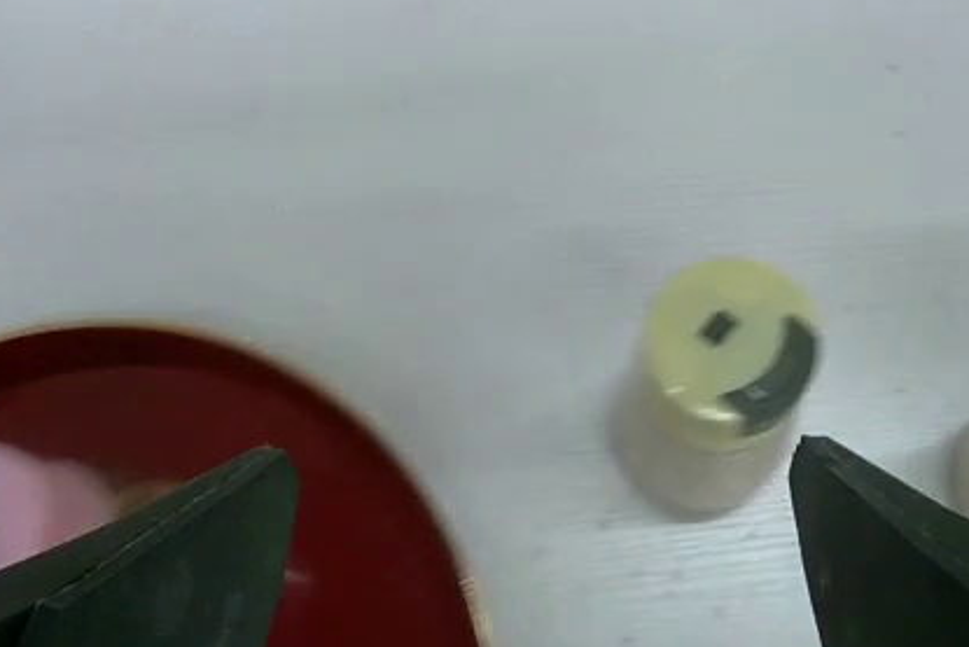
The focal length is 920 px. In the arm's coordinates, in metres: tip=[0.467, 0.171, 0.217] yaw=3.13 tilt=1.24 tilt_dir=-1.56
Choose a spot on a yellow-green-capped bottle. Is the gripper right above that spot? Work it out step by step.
Yellow-green-capped bottle: pixel (720, 384)
Where the gripper would land: (595, 593)
Gap right in the image ≈ 0.039 m
Gap up in the image ≈ 0.041 m
Image right, in the arm's axes = (cos(yaw), sin(yaw)) = (cos(3.13), sin(3.13)) = (-1.000, 0.012)
Image up, in the arm's axes = (-sin(yaw), cos(yaw)) = (-0.012, -1.000)
Move = gap right × image right + gap up × image up = 0.039 × (-1.000, 0.012) + 0.041 × (-0.012, -1.000) = (-0.039, -0.041) m
New position = tip + move = (0.467, 0.171) + (-0.039, -0.041) = (0.428, 0.130) m
Distance to move = √((-0.039)² + (-0.041)²) = 0.057 m
Lined up (within 0.02 m)? 0.057 ≥ 0.02, so no
